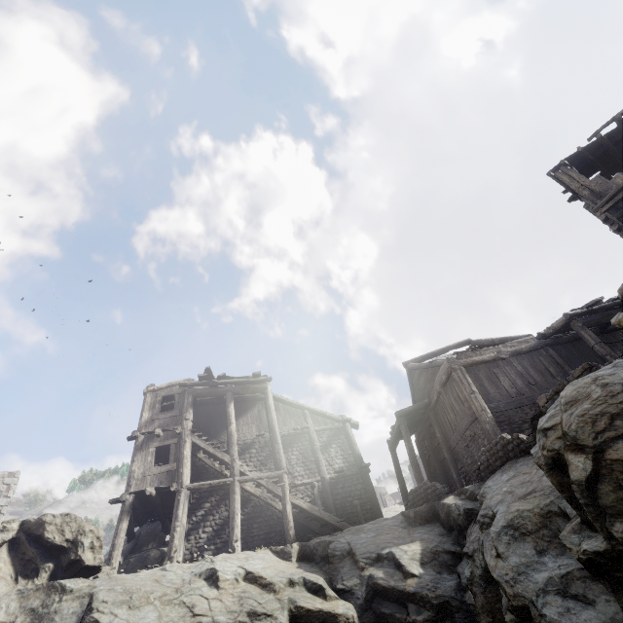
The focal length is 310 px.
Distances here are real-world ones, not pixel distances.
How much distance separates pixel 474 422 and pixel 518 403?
205cm

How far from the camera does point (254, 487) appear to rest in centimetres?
1662

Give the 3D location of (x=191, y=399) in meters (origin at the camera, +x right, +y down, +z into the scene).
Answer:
(-6.71, 4.91, 17.38)

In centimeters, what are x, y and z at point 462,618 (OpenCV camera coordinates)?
(394, 800, 812)

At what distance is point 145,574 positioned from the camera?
30.9 feet

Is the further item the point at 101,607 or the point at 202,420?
the point at 202,420

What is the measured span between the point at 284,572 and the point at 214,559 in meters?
2.32

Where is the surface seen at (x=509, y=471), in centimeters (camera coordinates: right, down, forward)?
(559, 452, 880)

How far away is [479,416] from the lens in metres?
13.5

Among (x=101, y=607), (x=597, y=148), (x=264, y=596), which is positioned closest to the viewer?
(x=101, y=607)

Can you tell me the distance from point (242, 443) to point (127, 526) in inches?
258

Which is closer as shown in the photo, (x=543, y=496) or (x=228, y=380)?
(x=543, y=496)

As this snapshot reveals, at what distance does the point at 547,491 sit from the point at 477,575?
10.1 ft

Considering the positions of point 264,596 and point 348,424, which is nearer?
point 264,596

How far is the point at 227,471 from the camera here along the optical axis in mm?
16922

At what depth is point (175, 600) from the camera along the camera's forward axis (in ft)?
27.8

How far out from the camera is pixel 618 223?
35.5 feet

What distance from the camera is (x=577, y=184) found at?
1230 cm

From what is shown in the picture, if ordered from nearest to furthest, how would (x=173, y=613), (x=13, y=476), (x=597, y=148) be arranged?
(x=173, y=613), (x=597, y=148), (x=13, y=476)

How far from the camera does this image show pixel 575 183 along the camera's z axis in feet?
40.6

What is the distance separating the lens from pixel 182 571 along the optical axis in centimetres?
977

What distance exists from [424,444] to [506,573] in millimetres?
16717

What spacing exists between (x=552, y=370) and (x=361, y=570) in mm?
12411
